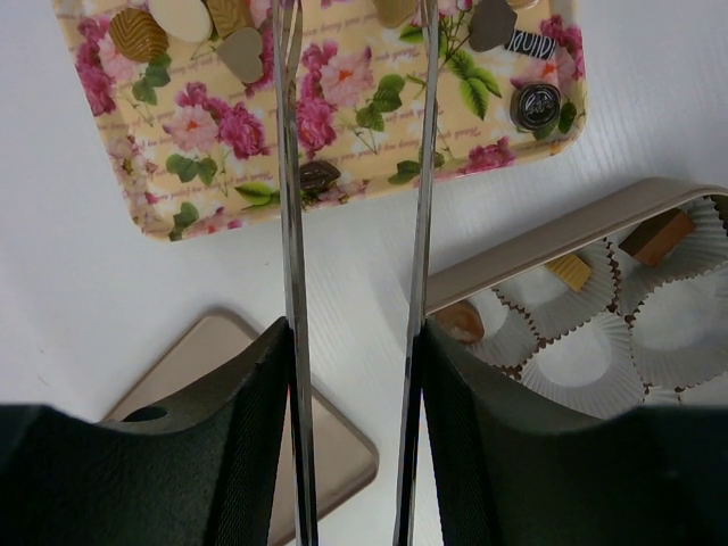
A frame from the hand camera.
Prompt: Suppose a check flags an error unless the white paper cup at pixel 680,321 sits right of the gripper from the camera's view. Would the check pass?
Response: yes

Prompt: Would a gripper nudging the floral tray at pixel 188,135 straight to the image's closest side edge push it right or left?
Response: left

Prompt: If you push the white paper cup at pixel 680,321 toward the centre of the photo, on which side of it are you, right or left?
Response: right

